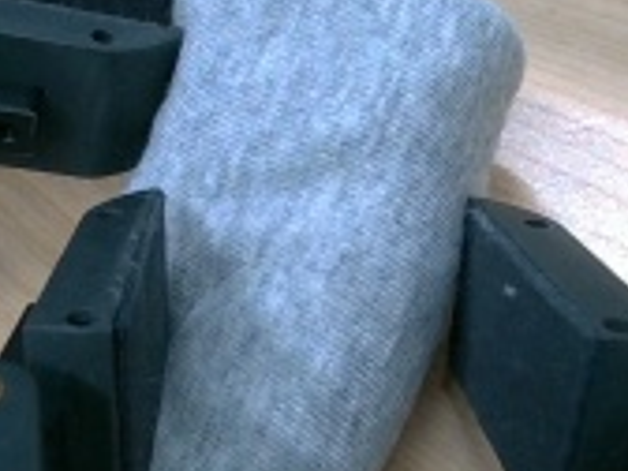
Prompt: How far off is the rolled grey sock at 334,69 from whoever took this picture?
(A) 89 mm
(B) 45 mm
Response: A

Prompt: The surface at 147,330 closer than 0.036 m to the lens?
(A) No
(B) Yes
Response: A

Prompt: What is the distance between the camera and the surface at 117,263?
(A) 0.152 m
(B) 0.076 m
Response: B

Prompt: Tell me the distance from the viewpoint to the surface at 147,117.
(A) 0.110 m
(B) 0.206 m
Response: A

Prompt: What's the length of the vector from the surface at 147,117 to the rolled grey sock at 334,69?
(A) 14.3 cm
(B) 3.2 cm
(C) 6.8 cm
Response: B

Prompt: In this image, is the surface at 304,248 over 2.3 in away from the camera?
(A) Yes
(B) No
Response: A

